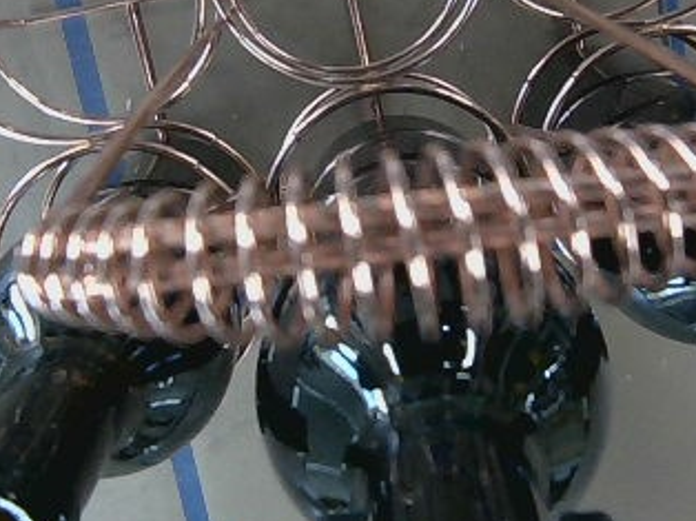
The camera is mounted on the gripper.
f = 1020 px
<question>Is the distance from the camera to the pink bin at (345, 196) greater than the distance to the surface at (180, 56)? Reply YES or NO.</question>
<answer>Not in view.</answer>
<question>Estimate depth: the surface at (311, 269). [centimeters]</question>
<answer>10.5 centimetres.</answer>
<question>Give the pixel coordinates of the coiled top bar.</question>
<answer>(431, 231)</answer>
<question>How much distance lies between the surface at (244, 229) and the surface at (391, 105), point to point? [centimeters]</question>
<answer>32.3 centimetres.</answer>
